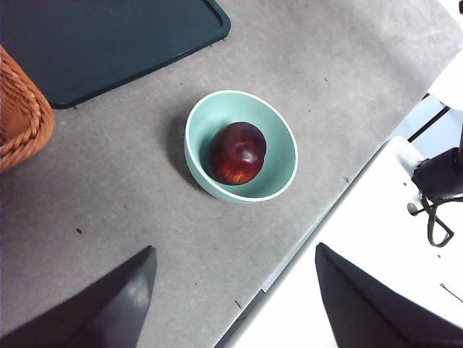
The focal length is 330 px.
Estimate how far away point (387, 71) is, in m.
0.572
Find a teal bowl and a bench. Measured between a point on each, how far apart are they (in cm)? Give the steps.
Teal bowl: pixel (278, 185), depth ~ 33.4 cm
Bench: pixel (130, 188), depth ~ 31.5 cm
Gap in the image plane ~ 14.4 cm
Depth gap = 33.4 - 31.5 = 1.9 cm
Total distance = sqrt(gap in the image plane**2 + depth gap**2) = sqrt(14.4**2 + 1.9**2) = 14.5 cm
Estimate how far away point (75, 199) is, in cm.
29.1
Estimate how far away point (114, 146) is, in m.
0.324
